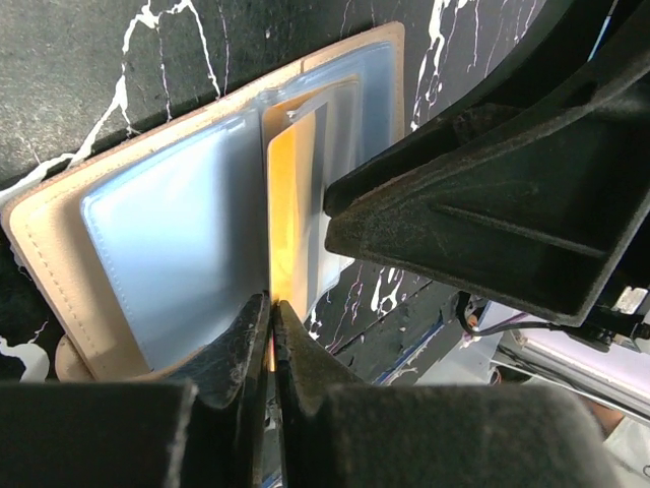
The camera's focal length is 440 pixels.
What's the length of the vector from pixel column 79, row 24 to pixel column 474, row 351? (Unit: cm) Reply in plain English.
Measured in 3D, the distance from pixel column 79, row 24 to pixel column 474, row 351 is 63.7 cm.
What's the length of the vector from pixel column 469, row 250 to pixel column 238, row 82? (Unit: cm) Reply in plain English.
Measured in 3D, the distance from pixel column 469, row 250 to pixel column 238, row 82 is 8.9 cm.
What's the length of the vector from pixel column 512, row 169 to pixel column 127, row 444? (Unit: cm) Reply in plain English.
Measured in 3D, the distance from pixel column 512, row 169 to pixel column 127, row 444 is 12.9 cm.
Tell me the distance from the camera to pixel column 127, row 444. (Unit: cm) Reply in plain English.
The distance between the lens and pixel column 127, row 444 is 3.0 cm.
